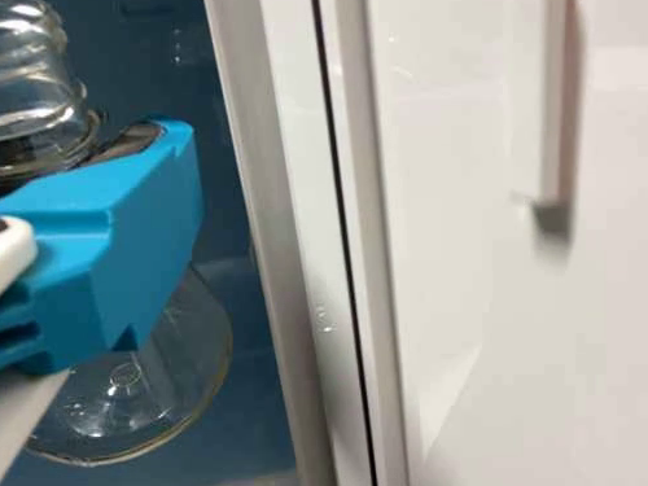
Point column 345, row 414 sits 181 millimeters from the camera.
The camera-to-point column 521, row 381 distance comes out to 112 millimeters.
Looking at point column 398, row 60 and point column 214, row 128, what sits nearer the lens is point column 398, row 60.
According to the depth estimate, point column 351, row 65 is 124 millimeters from the camera.
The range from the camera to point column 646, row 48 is 73 millimeters.
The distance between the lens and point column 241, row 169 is 175 millimeters.
